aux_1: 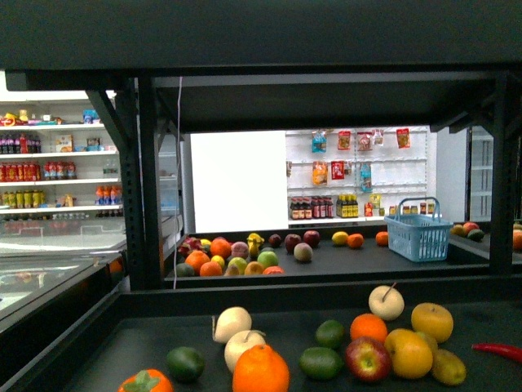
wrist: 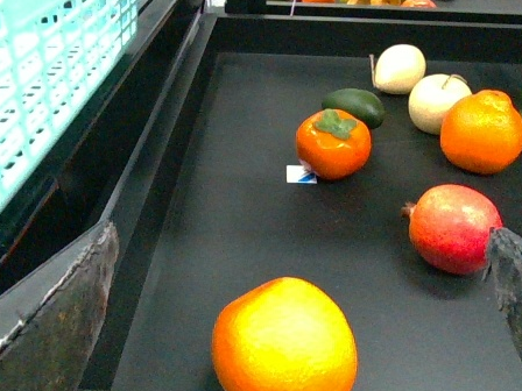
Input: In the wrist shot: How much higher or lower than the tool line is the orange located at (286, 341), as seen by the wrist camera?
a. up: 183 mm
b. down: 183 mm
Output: b
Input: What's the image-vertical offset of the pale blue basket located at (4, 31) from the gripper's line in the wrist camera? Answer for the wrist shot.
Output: up: 2 mm
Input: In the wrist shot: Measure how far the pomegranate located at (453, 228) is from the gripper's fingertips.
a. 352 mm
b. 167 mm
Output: a
